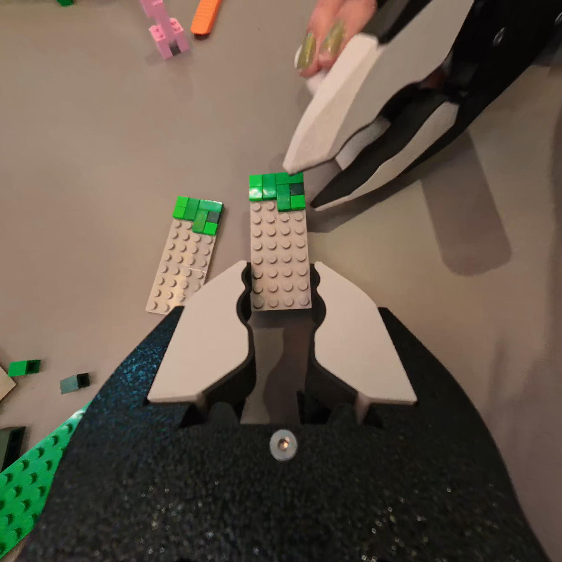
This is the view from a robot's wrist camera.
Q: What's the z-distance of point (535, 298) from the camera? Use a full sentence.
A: Point (535, 298) has a depth from the camera of 14.9 cm.
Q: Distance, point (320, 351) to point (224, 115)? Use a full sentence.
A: A straight line from point (320, 351) to point (224, 115) would be 19.8 cm long.
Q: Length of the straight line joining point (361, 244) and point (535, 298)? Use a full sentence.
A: The 3D distance between point (361, 244) and point (535, 298) comes to 11.2 cm.
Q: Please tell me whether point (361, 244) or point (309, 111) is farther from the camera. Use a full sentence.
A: As for point (361, 244) and point (309, 111), the farther away is point (361, 244).
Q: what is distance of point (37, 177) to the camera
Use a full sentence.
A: Point (37, 177) lies at roughly 17.5 cm from the camera.
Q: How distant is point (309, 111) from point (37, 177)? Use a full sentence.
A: Measured in 3D, the distance from point (37, 177) to point (309, 111) is 20.6 cm.
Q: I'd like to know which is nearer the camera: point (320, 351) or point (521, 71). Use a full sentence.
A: For point (320, 351) versus point (521, 71), closer to the camera is point (320, 351).
